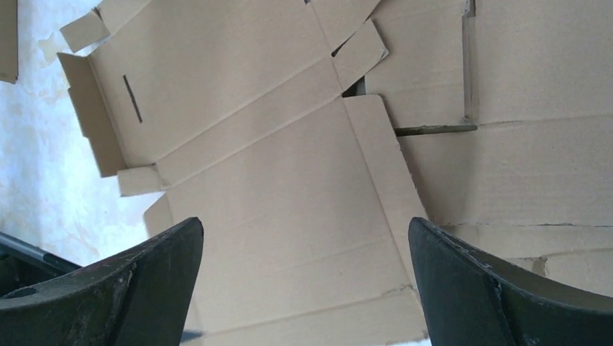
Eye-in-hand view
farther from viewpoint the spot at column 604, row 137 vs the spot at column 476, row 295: spot at column 604, row 137
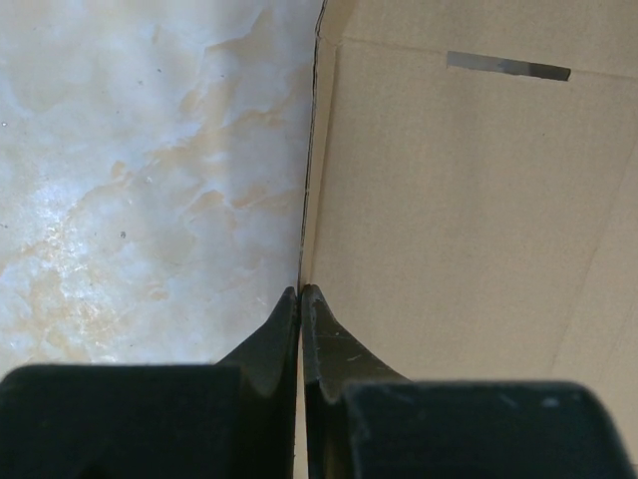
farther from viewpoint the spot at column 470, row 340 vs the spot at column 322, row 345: spot at column 470, row 340
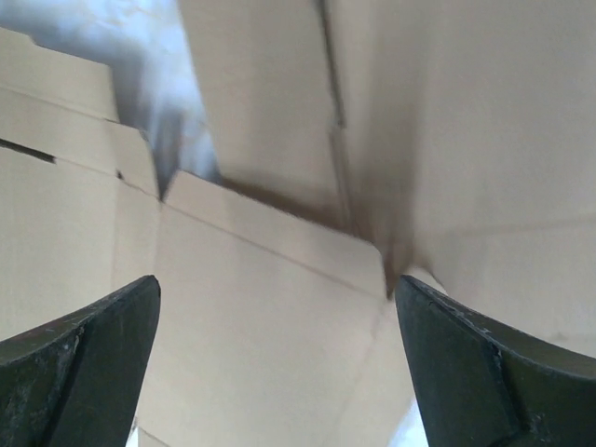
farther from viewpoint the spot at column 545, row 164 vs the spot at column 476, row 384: spot at column 545, row 164
